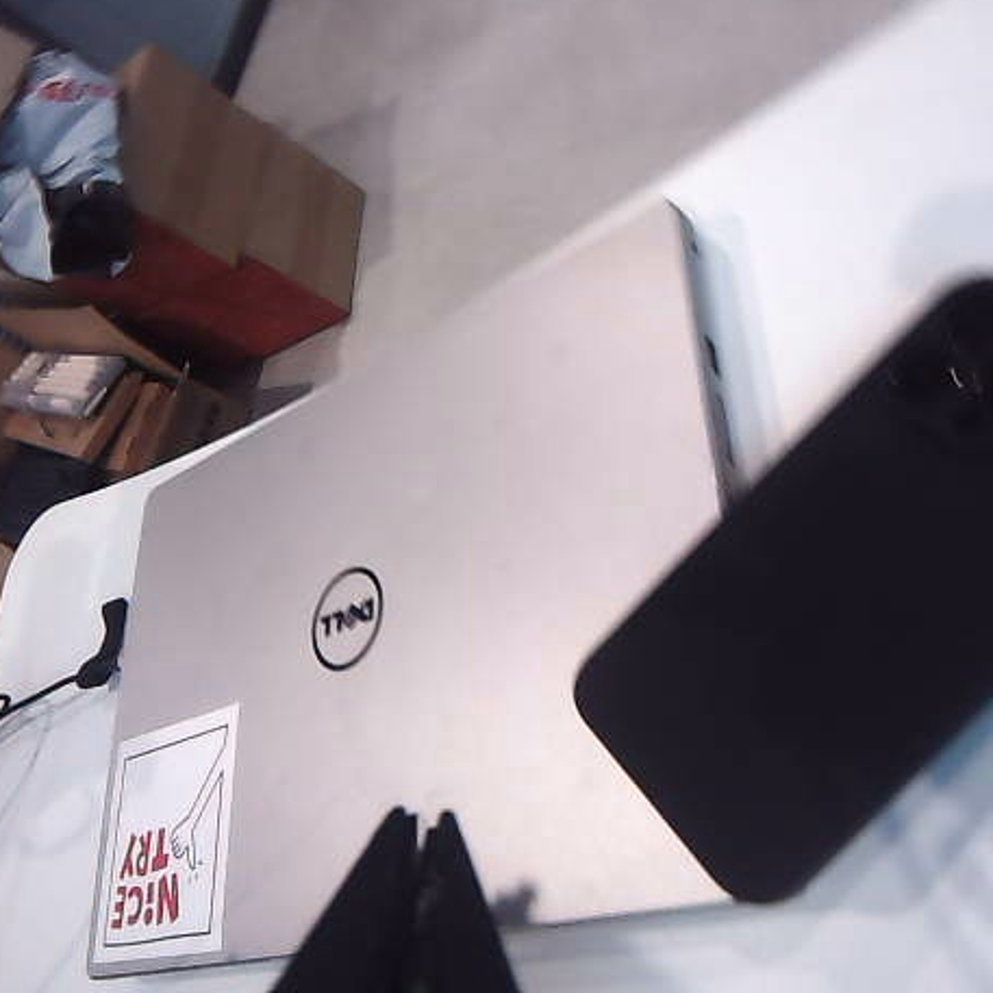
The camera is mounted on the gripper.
How deep is the silver Dell laptop relative to the fingertips, in the gripper's pointing direction?
9.1 inches.
Give me the fingertip distance to the white sticker.
14.0 inches.
The gripper needs to line up with the silver Dell laptop; what side-to-side move does that take?
Left: 1.9 inches.
